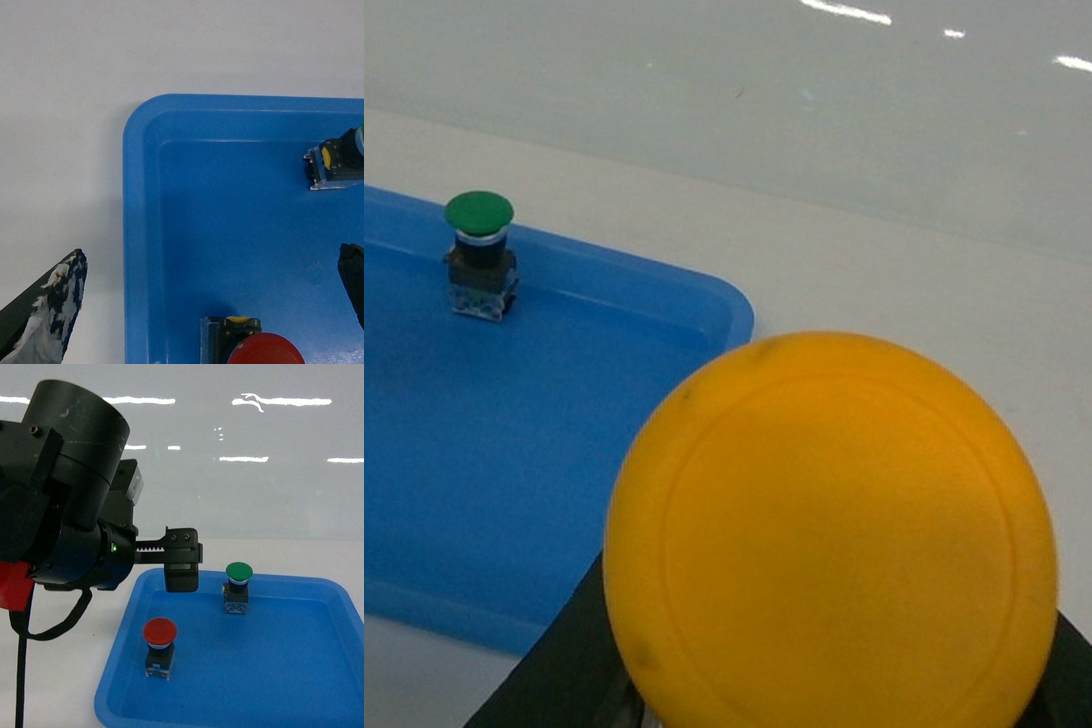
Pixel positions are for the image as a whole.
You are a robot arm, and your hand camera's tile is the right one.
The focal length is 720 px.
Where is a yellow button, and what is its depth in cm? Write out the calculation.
Pixel: (831, 536)
Edges: (606, 529), (1053, 529)
Size in the image = 1053 − 606 = 447 px
Real size ≈ 4.1 cm
Depth = focal length × real size ÷ size in the image = 720 × 4.1 ÷ 447 = 6.6 cm
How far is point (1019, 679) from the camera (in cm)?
6.2
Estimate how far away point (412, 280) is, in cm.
45.7
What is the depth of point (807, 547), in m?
0.063
